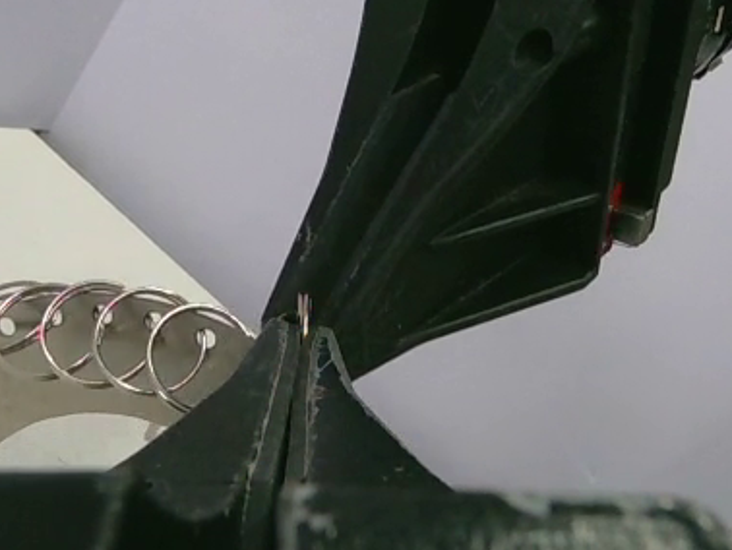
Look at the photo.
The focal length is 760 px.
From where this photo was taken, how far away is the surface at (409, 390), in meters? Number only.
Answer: 0.812
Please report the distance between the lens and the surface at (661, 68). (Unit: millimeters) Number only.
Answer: 177
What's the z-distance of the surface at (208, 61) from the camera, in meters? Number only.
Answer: 0.835
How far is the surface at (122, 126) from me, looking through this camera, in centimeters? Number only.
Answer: 87.9
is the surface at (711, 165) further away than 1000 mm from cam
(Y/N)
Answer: N
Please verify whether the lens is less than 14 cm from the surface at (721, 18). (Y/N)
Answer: N
